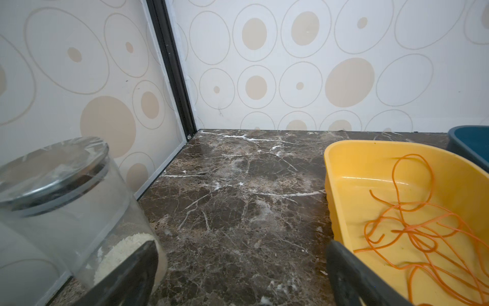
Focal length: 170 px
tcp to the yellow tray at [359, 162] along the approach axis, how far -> The yellow tray at [359, 162]: 17.2 centimeters.
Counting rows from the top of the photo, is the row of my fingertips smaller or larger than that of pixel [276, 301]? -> The row number is smaller for the fingertips.
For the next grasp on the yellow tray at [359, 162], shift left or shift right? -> The answer is right.
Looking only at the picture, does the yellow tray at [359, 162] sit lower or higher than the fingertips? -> The yellow tray at [359, 162] is higher in the picture.
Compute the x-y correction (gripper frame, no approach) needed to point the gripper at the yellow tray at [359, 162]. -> You'd move 18.8 centimeters right and 4.5 centimeters down.
